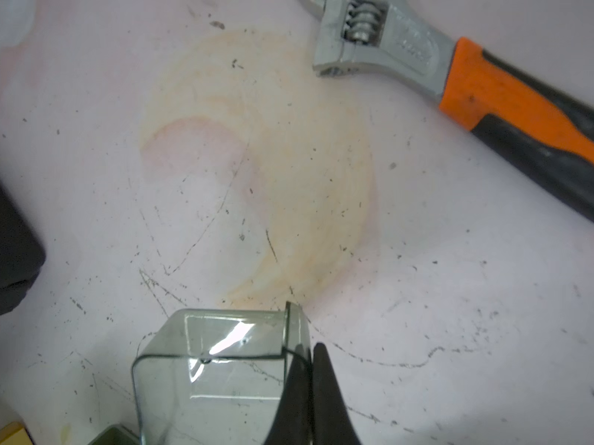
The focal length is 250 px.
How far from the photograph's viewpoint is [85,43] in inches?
6.73

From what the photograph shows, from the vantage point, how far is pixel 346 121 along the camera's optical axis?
12.0cm

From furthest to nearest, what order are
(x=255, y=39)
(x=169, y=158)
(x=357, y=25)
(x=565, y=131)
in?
1. (x=169, y=158)
2. (x=255, y=39)
3. (x=357, y=25)
4. (x=565, y=131)

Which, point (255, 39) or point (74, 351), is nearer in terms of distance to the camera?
point (255, 39)

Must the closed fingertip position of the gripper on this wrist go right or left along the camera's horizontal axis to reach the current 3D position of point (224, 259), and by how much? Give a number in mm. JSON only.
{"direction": "left", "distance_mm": 49}

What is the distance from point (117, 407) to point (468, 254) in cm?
27.4

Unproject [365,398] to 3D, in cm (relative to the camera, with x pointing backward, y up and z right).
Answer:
(-13.6, -8.9, 3.8)

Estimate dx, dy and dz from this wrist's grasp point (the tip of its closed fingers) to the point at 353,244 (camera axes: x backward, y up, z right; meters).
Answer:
(-0.031, 0.038, 0.025)

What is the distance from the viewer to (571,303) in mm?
100

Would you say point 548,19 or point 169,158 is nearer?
point 548,19

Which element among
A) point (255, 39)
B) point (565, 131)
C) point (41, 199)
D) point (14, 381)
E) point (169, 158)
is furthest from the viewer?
point (14, 381)

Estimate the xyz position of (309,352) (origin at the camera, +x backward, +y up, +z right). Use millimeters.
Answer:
(-90, -44, 5)

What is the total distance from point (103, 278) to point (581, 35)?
0.293 m

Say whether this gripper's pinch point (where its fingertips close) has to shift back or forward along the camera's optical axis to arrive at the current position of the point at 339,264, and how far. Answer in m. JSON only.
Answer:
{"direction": "forward", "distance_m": 0.035}

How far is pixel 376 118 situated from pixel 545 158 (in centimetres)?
6.5

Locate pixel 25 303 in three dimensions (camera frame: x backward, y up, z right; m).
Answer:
(-0.234, -0.068, -0.242)

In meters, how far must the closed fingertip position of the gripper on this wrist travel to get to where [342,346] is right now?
0.048

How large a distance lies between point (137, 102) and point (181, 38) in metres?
0.048

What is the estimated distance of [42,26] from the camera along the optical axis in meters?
0.183

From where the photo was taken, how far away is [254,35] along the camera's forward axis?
13.0 centimetres

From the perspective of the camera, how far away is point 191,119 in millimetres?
151

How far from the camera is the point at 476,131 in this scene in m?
0.095

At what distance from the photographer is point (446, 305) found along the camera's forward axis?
0.381ft

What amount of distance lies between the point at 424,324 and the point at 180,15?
0.205 meters

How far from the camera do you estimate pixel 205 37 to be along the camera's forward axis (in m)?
0.140

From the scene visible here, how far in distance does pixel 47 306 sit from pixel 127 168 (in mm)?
151

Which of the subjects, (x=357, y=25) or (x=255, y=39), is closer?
(x=357, y=25)
